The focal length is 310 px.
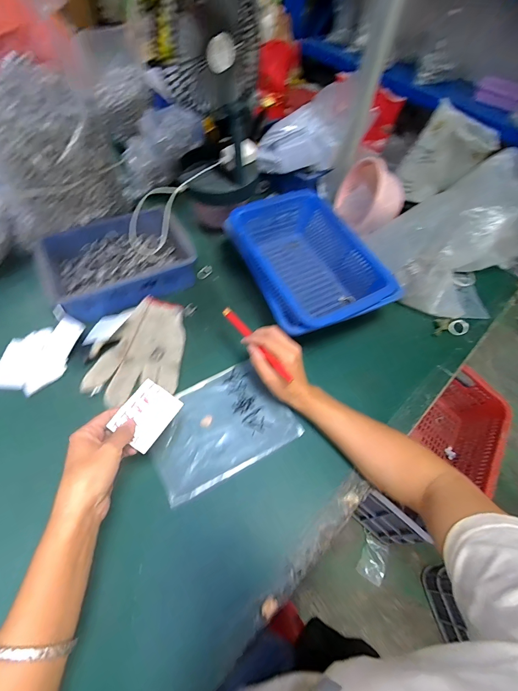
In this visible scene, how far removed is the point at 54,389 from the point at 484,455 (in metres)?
1.202

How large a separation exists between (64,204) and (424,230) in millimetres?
670

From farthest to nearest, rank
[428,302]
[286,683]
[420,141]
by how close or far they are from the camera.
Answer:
[420,141] > [428,302] > [286,683]

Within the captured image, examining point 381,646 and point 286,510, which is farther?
point 381,646

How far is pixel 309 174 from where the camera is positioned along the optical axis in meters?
0.746

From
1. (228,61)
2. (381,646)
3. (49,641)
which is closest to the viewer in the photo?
(49,641)

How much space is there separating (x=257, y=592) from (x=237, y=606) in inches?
0.99

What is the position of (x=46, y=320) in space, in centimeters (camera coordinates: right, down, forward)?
(-37.3, -4.4, 54.9)

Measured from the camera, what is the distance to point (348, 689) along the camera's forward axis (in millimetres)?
226

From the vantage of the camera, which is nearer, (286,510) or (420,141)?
(286,510)

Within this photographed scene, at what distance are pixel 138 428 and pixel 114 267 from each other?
34.7 centimetres

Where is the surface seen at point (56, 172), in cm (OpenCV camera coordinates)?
(-33.7, -28.7, 52.0)

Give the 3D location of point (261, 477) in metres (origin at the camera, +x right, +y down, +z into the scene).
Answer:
(0.003, 0.180, 0.425)

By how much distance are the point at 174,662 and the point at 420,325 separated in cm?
58.4

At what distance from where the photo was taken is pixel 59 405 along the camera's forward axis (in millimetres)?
467

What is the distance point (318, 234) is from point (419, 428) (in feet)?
2.365

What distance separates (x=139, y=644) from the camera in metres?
0.329

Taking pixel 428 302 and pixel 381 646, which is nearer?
pixel 428 302

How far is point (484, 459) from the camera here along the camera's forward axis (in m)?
1.009

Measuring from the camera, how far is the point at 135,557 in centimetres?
36.7

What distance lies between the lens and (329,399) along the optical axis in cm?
44.3

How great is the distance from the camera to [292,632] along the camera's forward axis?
76.5cm

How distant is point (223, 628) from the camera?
34.1 cm
